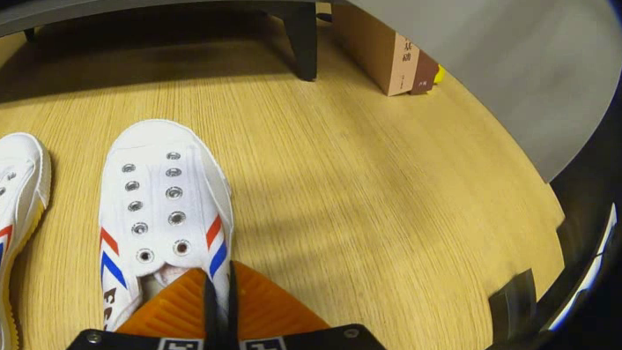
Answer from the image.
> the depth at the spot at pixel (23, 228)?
11.1 cm
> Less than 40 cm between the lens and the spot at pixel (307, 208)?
yes
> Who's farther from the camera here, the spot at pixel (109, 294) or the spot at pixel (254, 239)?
the spot at pixel (254, 239)
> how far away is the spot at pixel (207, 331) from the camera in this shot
8.2 cm
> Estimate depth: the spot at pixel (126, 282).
10.5 cm
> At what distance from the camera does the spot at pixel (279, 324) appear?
9.1 cm
